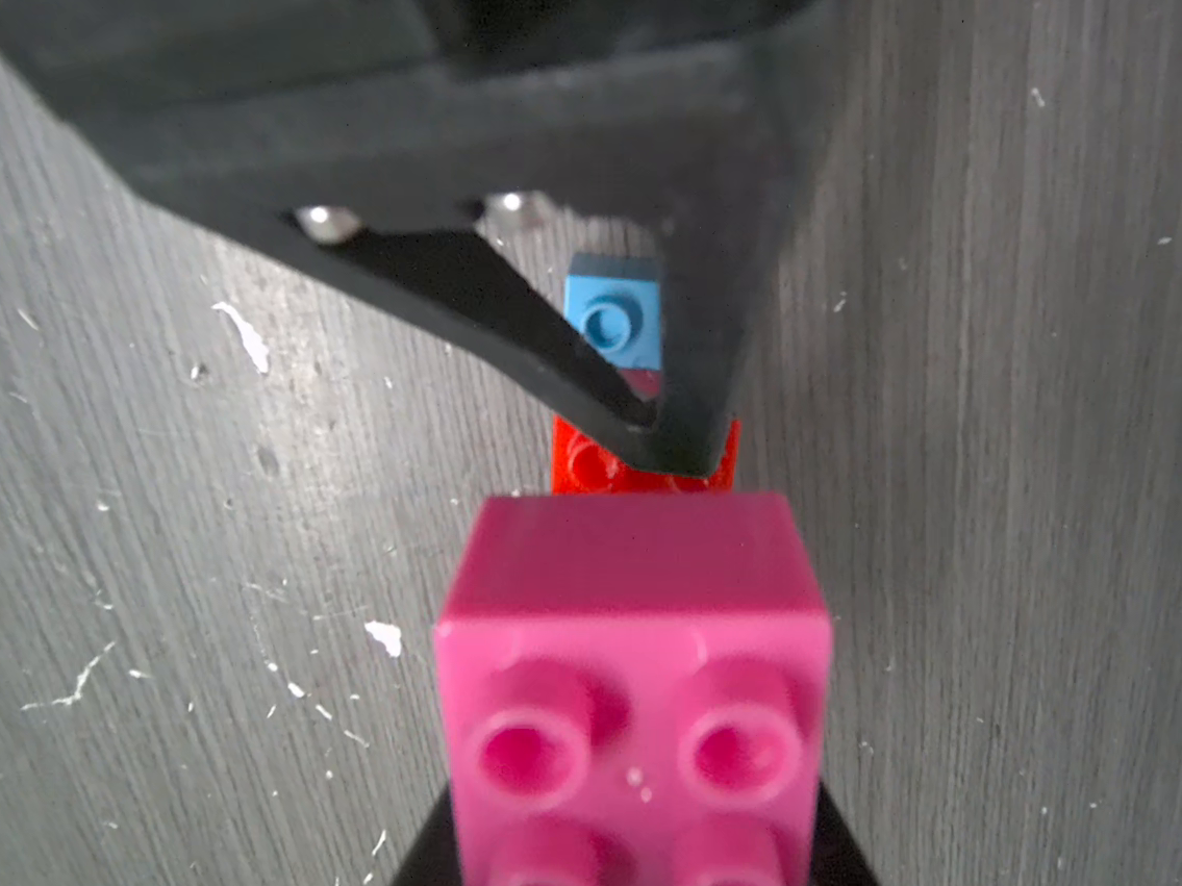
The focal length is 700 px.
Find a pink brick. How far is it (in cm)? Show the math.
Pixel: (631, 633)
Opposite edges: (445, 731), (820, 722)
Span in pixels = √((820 - 445)² + (731 - 722)²) = 375 px
Actual span ≈ 3.1 cm
Depth = focal length · actual span / span in pixels = 700 · 3.1 / 375 = 5.8 cm
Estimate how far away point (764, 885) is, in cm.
5.8
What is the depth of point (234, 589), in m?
0.166
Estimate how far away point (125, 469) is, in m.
0.156
